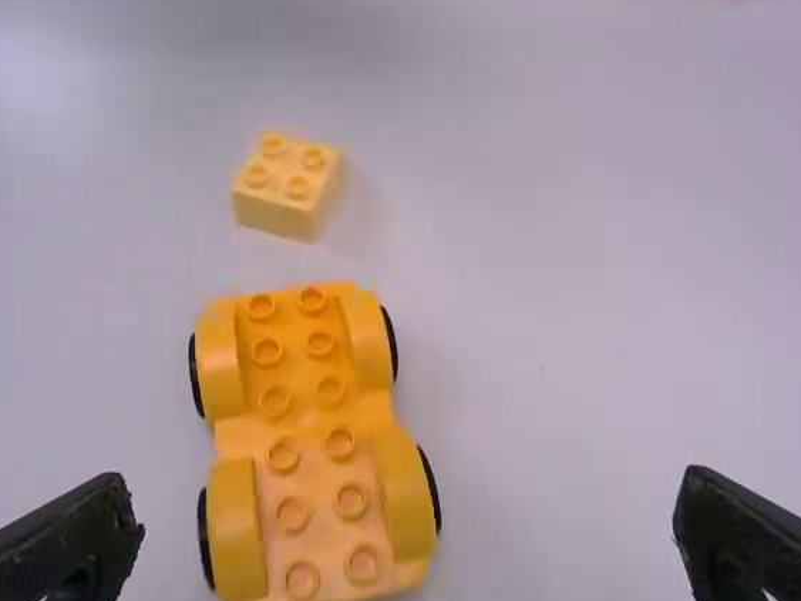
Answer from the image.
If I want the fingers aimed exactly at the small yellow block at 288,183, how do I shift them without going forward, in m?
left: 0.043 metres and up: 0.020 metres
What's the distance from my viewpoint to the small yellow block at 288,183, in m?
0.207 metres
